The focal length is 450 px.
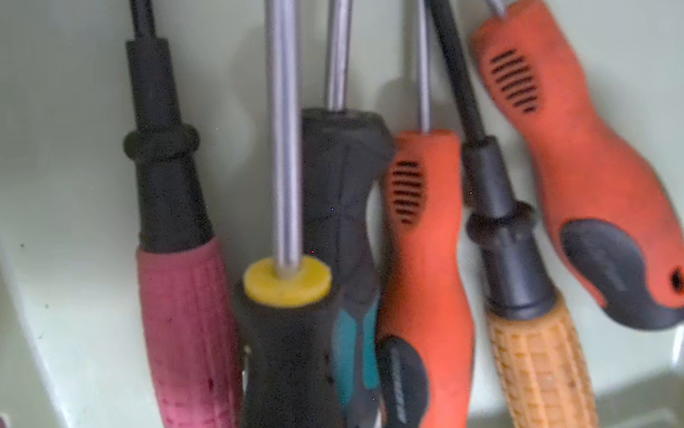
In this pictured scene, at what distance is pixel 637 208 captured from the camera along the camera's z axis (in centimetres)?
10.7

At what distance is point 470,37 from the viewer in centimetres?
10.9

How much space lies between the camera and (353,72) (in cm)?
10.9

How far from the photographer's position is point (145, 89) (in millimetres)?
92

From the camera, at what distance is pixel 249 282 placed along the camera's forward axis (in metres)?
0.081

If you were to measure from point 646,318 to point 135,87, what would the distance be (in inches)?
5.05

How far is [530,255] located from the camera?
11.7cm

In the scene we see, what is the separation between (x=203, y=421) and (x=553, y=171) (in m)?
0.101

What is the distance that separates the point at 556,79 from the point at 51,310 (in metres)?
0.138

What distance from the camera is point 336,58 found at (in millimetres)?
102

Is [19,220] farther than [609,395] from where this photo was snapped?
No

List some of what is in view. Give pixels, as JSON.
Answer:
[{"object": "black-and-yellow screwdriver", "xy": [289, 380]}]

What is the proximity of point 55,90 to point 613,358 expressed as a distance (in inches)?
6.97

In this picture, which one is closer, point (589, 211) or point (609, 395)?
point (589, 211)

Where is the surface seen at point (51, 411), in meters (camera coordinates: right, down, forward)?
(-0.084, 0.053, 0.125)

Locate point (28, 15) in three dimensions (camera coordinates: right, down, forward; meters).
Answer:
(-0.071, -0.042, 0.092)

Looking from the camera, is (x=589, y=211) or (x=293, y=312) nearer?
(x=293, y=312)

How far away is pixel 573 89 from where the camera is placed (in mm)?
105
